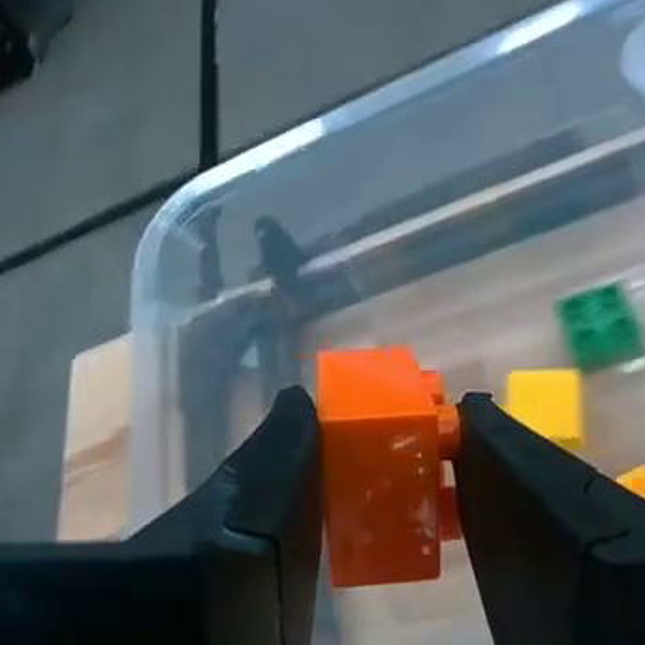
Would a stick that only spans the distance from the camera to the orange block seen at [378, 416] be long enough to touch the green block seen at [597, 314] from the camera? no
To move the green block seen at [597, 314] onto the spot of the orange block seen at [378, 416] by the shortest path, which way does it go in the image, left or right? left
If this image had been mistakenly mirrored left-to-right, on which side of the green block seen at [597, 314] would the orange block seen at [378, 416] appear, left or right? right
